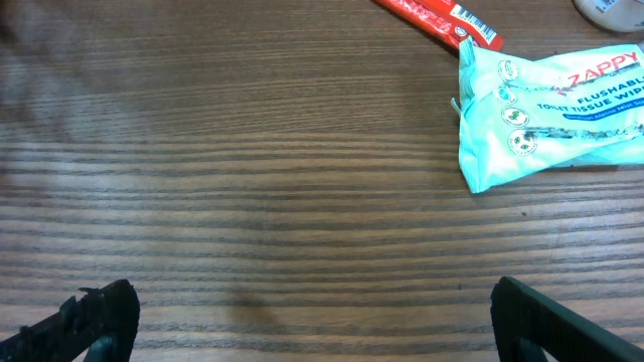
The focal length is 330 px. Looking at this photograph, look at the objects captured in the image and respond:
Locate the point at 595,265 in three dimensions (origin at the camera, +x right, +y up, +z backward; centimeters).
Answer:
(15.3, -4.7, -18.2)

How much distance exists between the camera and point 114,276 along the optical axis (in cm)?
15.7

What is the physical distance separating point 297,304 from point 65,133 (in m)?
0.152

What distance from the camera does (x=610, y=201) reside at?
0.193 m

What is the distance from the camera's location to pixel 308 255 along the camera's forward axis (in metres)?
0.169

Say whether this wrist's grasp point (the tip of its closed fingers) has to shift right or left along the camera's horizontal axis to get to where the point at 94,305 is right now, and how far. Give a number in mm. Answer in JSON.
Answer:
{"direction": "left", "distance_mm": 53}

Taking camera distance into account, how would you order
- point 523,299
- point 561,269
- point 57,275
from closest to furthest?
point 523,299 < point 57,275 < point 561,269

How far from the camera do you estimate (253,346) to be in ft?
0.510

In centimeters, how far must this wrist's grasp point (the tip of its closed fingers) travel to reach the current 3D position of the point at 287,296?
7.3

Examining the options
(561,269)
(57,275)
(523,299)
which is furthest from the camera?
(561,269)

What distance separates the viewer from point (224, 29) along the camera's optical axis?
19.8cm

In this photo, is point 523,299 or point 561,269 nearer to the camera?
point 523,299

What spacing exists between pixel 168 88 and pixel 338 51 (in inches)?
4.05

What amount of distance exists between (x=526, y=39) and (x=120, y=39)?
0.849 ft

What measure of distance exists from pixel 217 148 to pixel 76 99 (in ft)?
0.272

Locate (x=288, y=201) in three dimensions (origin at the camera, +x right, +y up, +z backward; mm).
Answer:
(-19, -10, -175)

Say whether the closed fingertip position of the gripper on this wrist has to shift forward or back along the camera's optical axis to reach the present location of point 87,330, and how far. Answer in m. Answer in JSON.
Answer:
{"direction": "back", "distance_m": 0.025}

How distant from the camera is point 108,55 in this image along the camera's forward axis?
0.187 meters

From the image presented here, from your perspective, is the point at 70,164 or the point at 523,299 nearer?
the point at 523,299

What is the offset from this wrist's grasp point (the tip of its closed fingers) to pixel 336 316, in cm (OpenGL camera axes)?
(0.8, -3.3, -6.7)

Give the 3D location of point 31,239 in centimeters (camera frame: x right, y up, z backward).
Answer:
(-14.2, -2.8, -15.8)

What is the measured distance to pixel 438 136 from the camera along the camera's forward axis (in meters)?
0.193

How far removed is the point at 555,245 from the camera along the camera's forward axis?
0.183 meters

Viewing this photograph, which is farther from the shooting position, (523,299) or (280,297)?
(280,297)

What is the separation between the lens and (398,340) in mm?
162

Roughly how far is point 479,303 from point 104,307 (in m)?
0.168

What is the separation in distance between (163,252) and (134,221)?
2.2 cm
